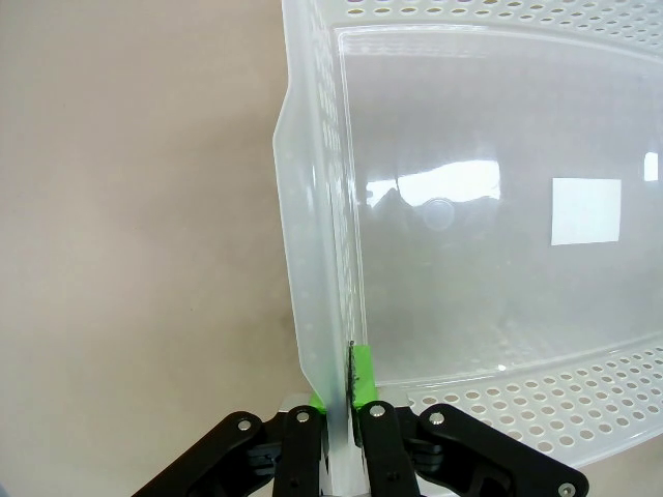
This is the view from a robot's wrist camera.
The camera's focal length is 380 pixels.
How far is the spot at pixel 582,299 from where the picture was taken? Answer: It's roughly 17.8cm from the lens.
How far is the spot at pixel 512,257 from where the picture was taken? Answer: It's roughly 17.4cm from the lens.
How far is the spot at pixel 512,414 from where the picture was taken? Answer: It's roughly 16.3cm from the lens.
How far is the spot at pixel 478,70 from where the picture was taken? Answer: It's roughly 15.3cm from the lens.
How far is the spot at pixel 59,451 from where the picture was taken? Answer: It's roughly 23.1cm from the lens.
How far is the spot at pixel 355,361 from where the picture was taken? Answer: It's roughly 13.0cm from the lens.
